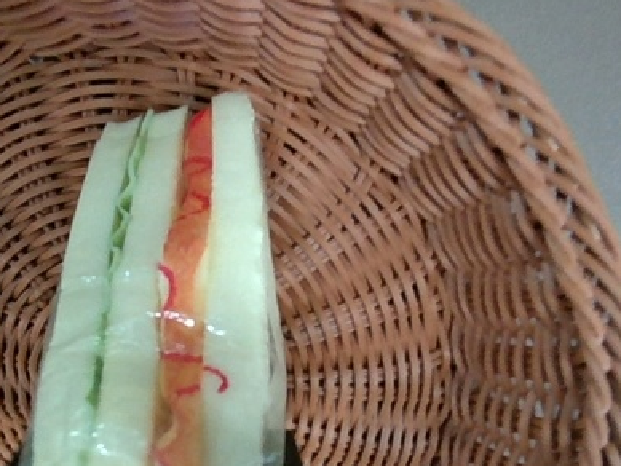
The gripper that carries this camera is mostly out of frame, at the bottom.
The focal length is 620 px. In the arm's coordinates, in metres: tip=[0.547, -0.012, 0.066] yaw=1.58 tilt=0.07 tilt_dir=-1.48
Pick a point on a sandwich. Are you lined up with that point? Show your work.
Sandwich: pixel (171, 347)
Spot straight below the gripper: (193, 457)
Offset right in the image ~ -0.001 m
Offset up in the image ~ 0.038 m
Image right, in the arm's axes = (cos(yaw), sin(yaw)) = (cos(1.58), sin(1.58)) = (-0.009, 1.000)
Image up, in the arm's axes = (-sin(yaw), cos(yaw)) = (-1.000, -0.009)
Move = offset right * image right + offset up * image up = -0.001 * (-0.009, 1.000) + 0.038 * (-1.000, -0.009) = (-0.038, -0.001) m
Goal = tip + move = (0.547, -0.012) + (-0.038, -0.001) = (0.509, -0.013) m
Distance to move = sqrt((-0.038)**2 + (-0.001)**2) = 0.038 m
Lined up (within 0.02 m)? 0.038 >= 0.02, so no
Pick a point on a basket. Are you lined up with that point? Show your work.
Basket: pixel (443, 267)
Spot straight below the gripper: (193, 457)
Offset right in the image ~ 0.074 m
Offset up in the image ~ 0.042 m
Image right, in the arm's axes = (cos(yaw), sin(yaw)) = (cos(1.58), sin(1.58)) = (-0.009, 1.000)
Image up, in the arm's axes = (-sin(yaw), cos(yaw)) = (-1.000, -0.009)
Move = offset right * image right + offset up * image up = 0.074 * (-0.009, 1.000) + 0.042 * (-1.000, -0.009) = (-0.043, 0.074) m
Goal = tip + move = (0.547, -0.012) + (-0.043, 0.074) = (0.504, 0.062) m
Distance to move = sqrt((-0.043)**2 + 0.074**2) = 0.086 m
Lined up (within 0.02 m)? 0.086 >= 0.02, so no
